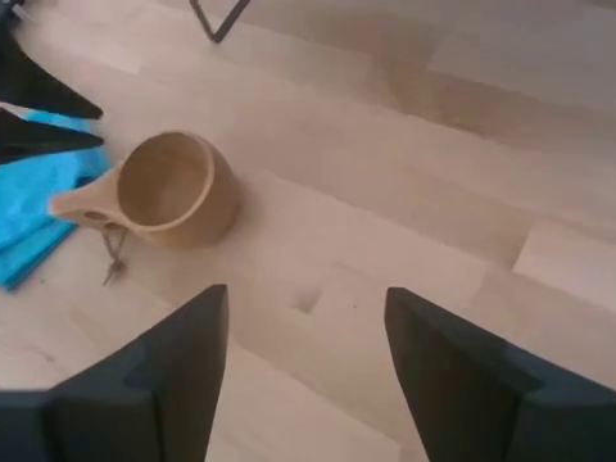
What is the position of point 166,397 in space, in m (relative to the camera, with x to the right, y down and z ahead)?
(-0.021, 0.024, 0.060)

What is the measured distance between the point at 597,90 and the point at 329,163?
21.0 centimetres

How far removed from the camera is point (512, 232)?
31.3 cm

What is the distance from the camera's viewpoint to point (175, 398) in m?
0.063

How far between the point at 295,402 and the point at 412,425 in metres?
0.081

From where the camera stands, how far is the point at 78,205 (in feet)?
1.074

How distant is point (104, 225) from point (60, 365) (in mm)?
129

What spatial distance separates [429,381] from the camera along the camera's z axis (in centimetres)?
8.6

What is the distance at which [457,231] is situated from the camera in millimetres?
321

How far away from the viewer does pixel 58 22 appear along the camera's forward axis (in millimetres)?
503

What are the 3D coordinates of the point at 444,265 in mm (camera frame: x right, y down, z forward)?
(100, 25, 315)

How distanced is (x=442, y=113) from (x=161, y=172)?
24.4 centimetres

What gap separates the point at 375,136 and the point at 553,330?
0.194m

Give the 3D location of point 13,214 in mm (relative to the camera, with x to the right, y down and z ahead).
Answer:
(-302, -17, 404)

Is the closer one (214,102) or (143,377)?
(143,377)

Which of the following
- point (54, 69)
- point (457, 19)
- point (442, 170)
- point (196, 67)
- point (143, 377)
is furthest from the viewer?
point (54, 69)

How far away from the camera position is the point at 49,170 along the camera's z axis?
411 mm

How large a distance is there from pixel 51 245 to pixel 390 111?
1.126 ft

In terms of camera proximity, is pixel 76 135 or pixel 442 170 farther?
pixel 442 170

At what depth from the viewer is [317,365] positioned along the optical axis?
0.309m

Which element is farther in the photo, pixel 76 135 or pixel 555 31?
pixel 555 31

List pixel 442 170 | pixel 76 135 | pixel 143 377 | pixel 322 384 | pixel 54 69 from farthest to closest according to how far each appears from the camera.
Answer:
pixel 54 69
pixel 442 170
pixel 322 384
pixel 76 135
pixel 143 377

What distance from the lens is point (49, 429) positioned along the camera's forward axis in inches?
1.35
